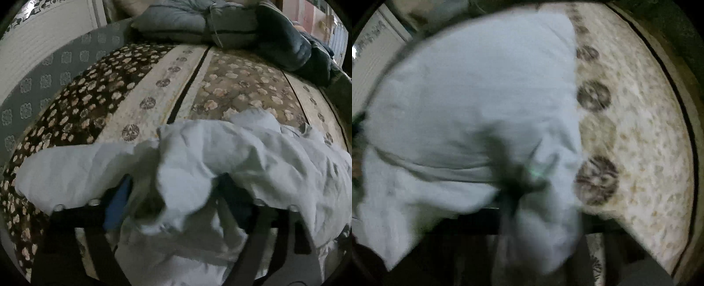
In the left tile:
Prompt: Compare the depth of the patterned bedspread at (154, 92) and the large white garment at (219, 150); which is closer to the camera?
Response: The large white garment sits closer.

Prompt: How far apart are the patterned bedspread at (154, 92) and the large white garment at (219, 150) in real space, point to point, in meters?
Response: Roughly 0.334 m.

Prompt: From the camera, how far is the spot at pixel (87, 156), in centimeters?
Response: Around 25.1 cm.

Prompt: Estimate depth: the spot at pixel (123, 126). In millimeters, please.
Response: Around 321 mm.

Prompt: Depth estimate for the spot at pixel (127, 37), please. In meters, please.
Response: I'd estimate 0.762 m.

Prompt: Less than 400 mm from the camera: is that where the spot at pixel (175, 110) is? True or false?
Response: true

